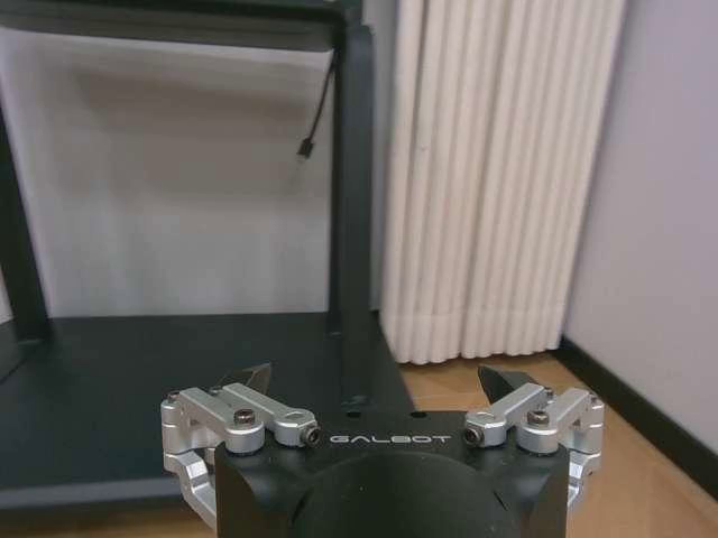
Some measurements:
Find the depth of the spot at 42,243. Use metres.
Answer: 0.789 m
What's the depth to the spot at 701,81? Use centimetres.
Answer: 59.9 cm
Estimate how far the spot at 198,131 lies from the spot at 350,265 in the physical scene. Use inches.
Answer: 16.1 in
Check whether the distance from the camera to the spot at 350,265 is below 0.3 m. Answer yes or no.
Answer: No
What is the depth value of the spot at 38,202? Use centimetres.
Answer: 76.3 cm
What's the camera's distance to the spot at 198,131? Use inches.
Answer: 30.3 in
